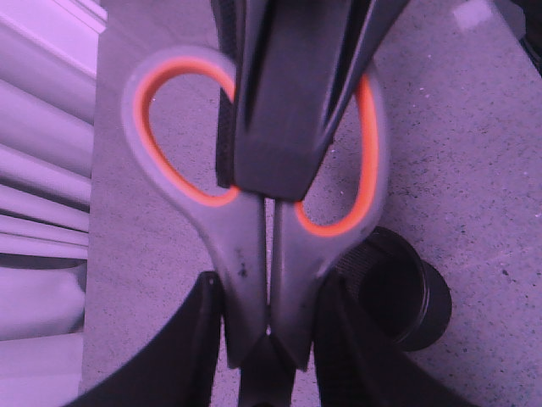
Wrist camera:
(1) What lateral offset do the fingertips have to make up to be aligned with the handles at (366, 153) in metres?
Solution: right by 0.026 metres
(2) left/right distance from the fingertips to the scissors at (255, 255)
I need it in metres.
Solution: left by 0.004 metres
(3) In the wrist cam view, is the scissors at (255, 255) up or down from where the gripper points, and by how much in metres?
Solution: up by 0.019 metres
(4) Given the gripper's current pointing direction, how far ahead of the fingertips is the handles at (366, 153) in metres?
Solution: approximately 0.011 metres
